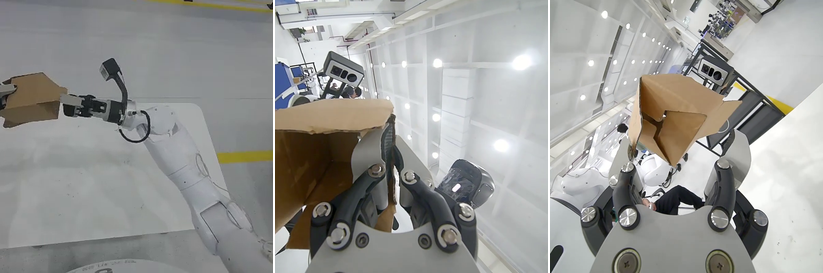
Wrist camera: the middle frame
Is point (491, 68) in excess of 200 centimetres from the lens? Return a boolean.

True

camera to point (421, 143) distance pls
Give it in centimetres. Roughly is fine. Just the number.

619

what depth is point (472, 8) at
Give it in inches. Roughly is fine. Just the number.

130

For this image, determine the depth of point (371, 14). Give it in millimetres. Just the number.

5091

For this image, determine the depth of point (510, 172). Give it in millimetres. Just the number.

3599

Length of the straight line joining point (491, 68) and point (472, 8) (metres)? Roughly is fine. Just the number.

1.43

